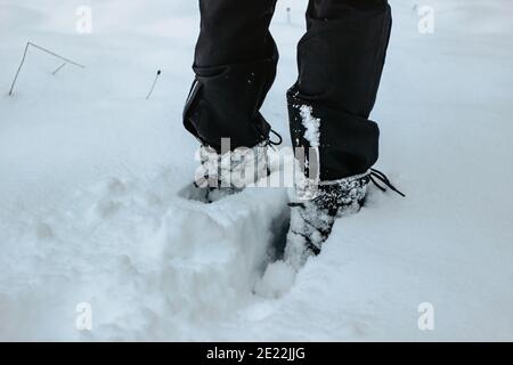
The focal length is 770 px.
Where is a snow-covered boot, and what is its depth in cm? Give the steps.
Location: (326, 213)
Edge pixels: (285, 251), (376, 170)
Size in the image = √((376 - 285)² + (251 - 170)²) = 122 px
True size ≈ 19.0 cm
Distance from the camera = focal length · true size / size in the image = 770 · 19.0 / 122 = 119.9 cm
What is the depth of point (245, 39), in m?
1.221
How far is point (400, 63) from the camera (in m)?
1.788
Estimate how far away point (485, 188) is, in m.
1.272
